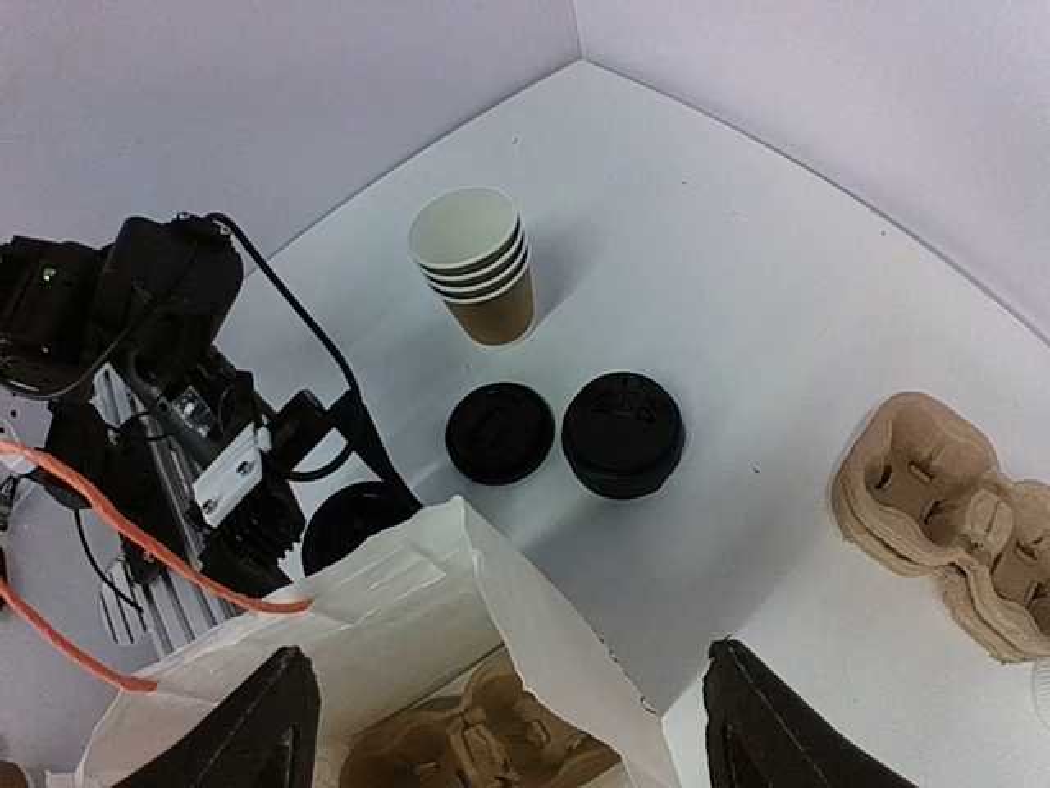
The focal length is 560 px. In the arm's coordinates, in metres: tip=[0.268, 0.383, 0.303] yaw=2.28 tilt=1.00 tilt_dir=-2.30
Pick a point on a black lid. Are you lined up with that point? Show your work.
Black lid: pixel (501, 427)
Where the gripper would land, going straight down: (605, 685)
Gap right in the picture: about -0.067 m
Gap up in the picture: about 0.200 m
Picture right, in the arm's axes = (cos(yaw), sin(yaw)) = (cos(2.28), sin(2.28)) = (-0.651, 0.759)
Picture up, in the arm's axes = (-sin(yaw), cos(yaw)) = (-0.759, -0.651)
Move = gap right * picture right + gap up * picture up = -0.067 * (-0.651, 0.759) + 0.200 * (-0.759, -0.651) = (-0.108, -0.181) m
New position = tip + move = (0.268, 0.383) + (-0.108, -0.181) = (0.160, 0.202) m
Length of the move = sqrt((-0.108)^2 + (-0.181)^2) = 0.211 m
Lined up (within 0.02 m)? 0.211 >= 0.02, so no
